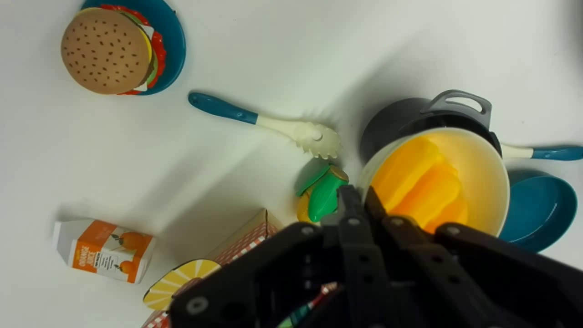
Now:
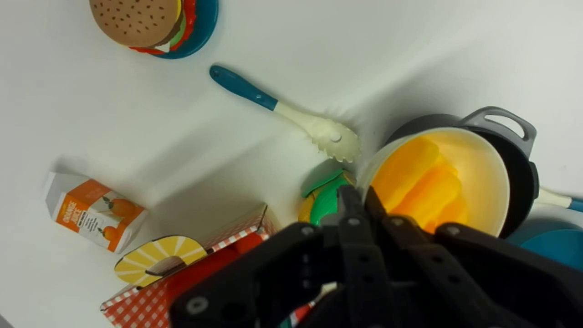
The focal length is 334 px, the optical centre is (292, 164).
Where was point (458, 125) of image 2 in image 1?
[425, 112]
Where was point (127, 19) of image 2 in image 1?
[104, 72]
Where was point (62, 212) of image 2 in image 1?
[77, 258]
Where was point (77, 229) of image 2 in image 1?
[95, 270]
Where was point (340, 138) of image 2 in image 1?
[321, 136]
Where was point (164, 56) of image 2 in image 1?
[143, 93]
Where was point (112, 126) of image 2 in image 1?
[105, 167]
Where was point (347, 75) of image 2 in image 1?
[317, 78]
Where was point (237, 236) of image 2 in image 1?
[247, 248]
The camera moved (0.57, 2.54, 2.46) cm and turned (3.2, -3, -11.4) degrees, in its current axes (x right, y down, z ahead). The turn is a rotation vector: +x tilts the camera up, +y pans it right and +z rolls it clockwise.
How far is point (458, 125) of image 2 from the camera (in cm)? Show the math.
Same point in image 1: (425, 112)
Lens distortion: small
With the camera's turn undone = (425, 112) rotated by (-3.2, 3, 11.4) degrees = (451, 159)
Shift in y = 159 − 125 = 34 px
Pixels from centre = 159 − 164 = -5 px
Depth = (focal length × move down − pixels from centre × move ahead) / shift = (334 × 2.54 − (-5) × 2.46) / 34 = (848.36 − (-12.3)) / 34 = 860.66 / 34 = 25.3 cm
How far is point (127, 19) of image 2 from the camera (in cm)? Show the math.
Same point in image 1: (104, 72)
Lens distortion: small
With the camera's turn undone = (104, 72) rotated by (-3.2, 3, 11.4) degrees = (148, 62)
Shift in y = 62 − 19 = 43 px
Pixels from centre = 62 − 164 = -102 px
Depth = (focal length × move down − pixels from centre × move ahead) / shift = (334 × 2.54 − (-102) × 2.46) / 43 = (848.36 − (-250.92)) / 43 = 1099.28 / 43 = 25.6 cm
